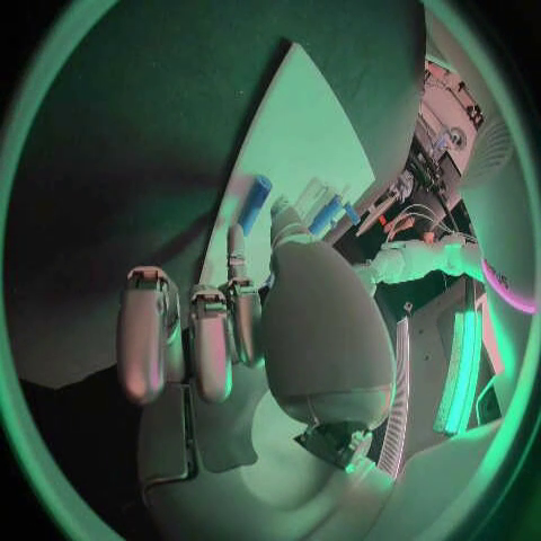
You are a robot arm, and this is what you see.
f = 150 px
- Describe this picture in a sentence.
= A fisheye view shows a robotic hand with metallic fingers near a pale board with blue pieces on it, with another robot arm and cluttered equipment to the right.
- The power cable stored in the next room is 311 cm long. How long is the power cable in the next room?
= 311 cm
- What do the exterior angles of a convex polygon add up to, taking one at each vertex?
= They always add up to 360 degrees.
- Can you tell how far the small blue peg at pixel x=255, y=205 is from the camera (centimeters)? No need to be exact. Leave out the unit.
= 12
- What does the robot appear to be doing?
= It seems to be handling small blue pieces on a pale board.
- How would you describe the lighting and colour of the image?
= Dim, with a strong green tint
